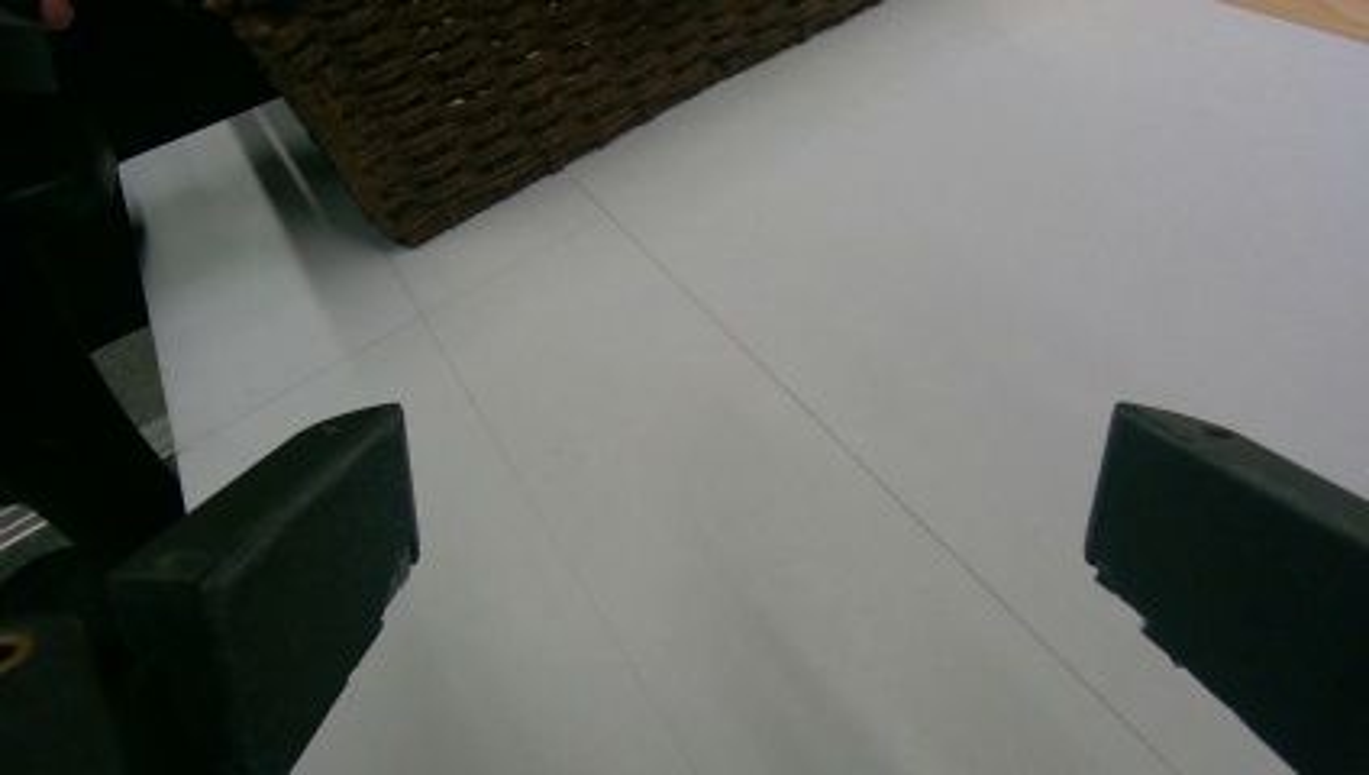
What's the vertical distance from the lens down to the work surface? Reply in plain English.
The camera is 8 inches above the work surface.
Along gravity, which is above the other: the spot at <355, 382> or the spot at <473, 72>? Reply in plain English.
The one that's higher is the spot at <473, 72>.
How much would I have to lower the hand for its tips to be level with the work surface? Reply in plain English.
The fingertips are 4 inches off the work surface.
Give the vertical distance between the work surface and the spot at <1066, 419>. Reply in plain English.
The spot at <1066, 419> is 0 inches above the work surface.
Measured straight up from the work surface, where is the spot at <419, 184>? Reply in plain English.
Relative to the work surface, the height of the spot at <419, 184> is 1 inch.
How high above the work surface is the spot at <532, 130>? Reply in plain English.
Measured up from the work surface, the spot at <532, 130> is at 1 inch.
